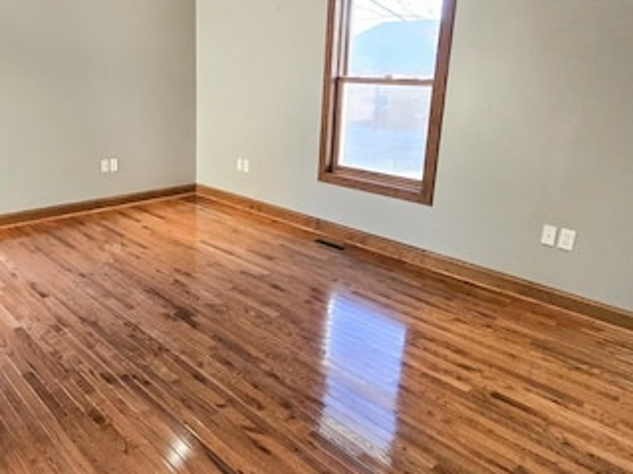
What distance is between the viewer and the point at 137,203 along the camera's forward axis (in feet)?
17.1

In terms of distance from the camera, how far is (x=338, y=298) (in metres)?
3.43

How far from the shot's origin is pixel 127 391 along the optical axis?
2.25 m

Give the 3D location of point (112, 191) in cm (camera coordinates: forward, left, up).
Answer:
(498, 207, 46)

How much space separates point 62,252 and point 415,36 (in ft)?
9.97

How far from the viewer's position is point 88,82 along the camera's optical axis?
14.8ft

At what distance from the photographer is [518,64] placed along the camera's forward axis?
3.41 metres

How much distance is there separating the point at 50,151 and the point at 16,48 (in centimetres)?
92

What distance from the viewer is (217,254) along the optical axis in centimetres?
398

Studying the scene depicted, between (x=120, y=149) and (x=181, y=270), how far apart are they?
1980 mm

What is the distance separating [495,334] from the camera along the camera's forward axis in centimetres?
316

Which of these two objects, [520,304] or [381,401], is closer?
[381,401]

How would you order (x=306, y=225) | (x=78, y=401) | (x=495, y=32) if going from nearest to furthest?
1. (x=78, y=401)
2. (x=495, y=32)
3. (x=306, y=225)

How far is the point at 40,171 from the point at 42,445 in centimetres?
320

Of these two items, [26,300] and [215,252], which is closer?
[26,300]

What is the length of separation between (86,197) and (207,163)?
4.46 ft

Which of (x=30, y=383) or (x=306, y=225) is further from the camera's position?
(x=306, y=225)

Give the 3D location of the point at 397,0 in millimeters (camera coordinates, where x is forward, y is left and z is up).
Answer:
(3930, -548, 1720)

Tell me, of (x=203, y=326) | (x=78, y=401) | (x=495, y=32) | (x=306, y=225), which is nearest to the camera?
(x=78, y=401)

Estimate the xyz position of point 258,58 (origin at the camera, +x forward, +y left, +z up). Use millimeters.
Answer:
(4764, 560, 1649)

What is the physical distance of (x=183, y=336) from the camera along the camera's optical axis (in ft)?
9.05

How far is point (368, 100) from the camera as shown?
423cm

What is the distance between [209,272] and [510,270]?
196 cm
